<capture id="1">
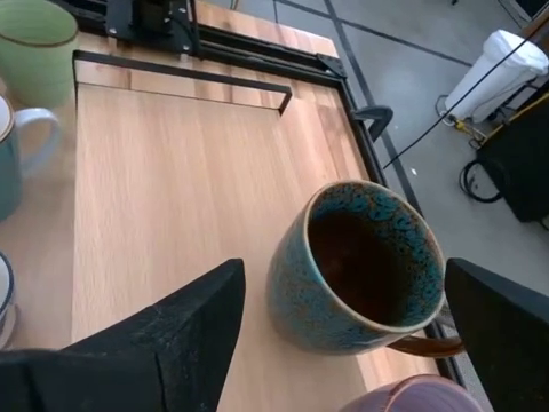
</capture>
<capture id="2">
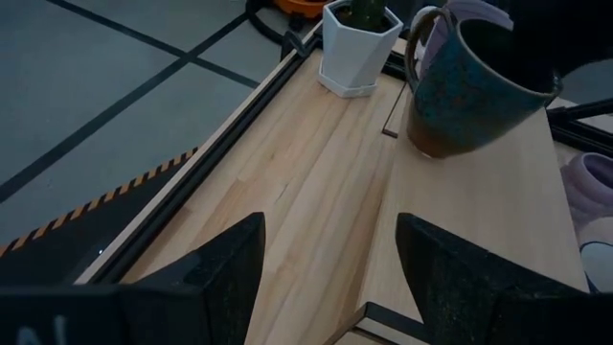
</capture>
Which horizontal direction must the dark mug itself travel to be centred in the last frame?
left

